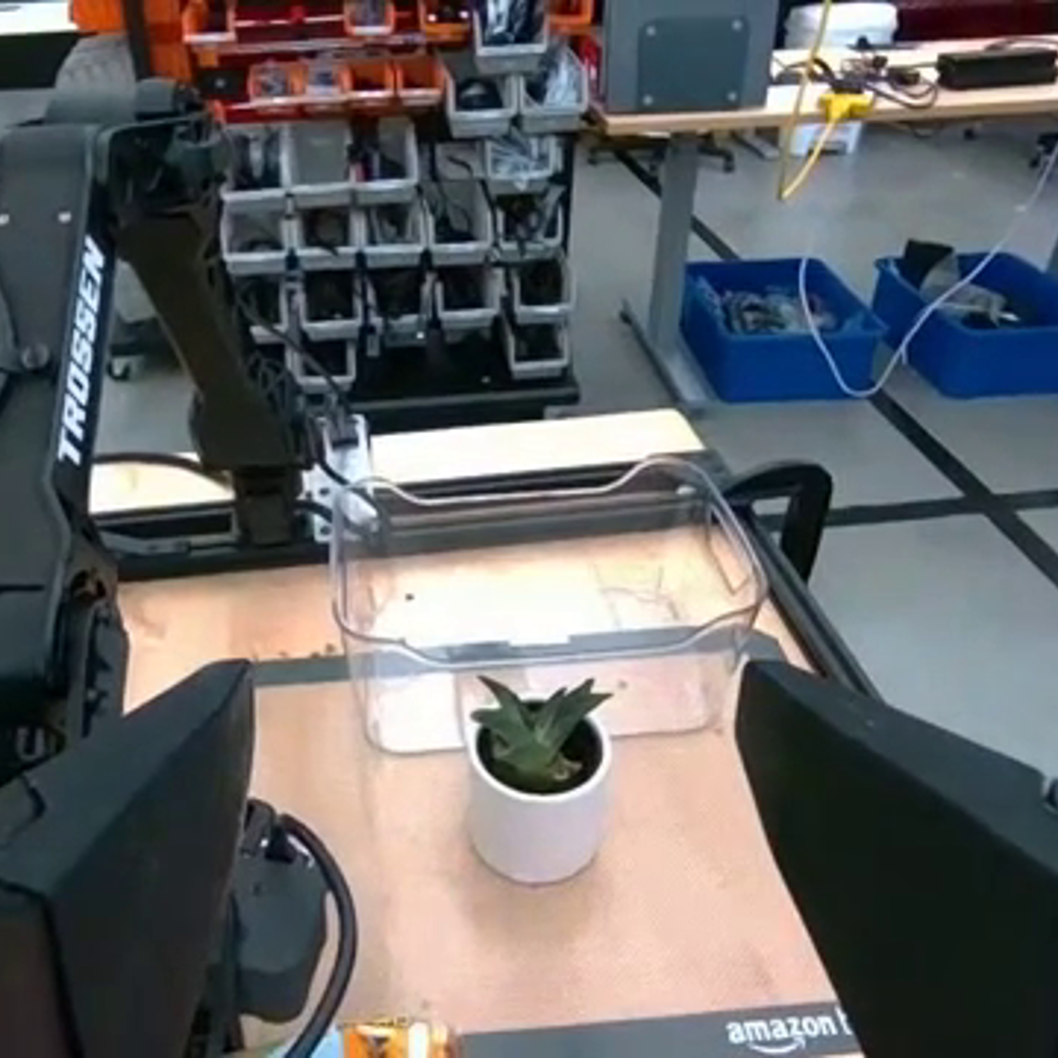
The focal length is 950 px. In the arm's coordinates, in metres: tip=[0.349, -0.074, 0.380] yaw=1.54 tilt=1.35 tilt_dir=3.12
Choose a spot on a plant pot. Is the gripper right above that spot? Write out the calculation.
Plant pot: at (536, 833)
Spot straight below the gripper: below the image
Error right in the image ≈ 0.040 m
Error up in the image ≈ 0.244 m
Image right, in the arm's axes = (cos(yaw), sin(yaw)) = (cos(1.54), sin(1.54)) = (0.031, 1.000)
Image up, in the arm's axes = (-sin(yaw), cos(yaw)) = (-1.000, 0.031)
Move = error right × image right + error up × image up = 0.040 × (0.031, 1.000) + 0.244 × (-1.000, 0.031) = (-0.243, 0.048) m
Target = tip + move = (0.349, -0.074) + (-0.243, 0.048) = (0.106, -0.026) m
Distance to move = √((-0.243)² + 0.048²) = 0.248 m
Lined up (within 0.02 m)? 0.248 ≥ 0.02, so no
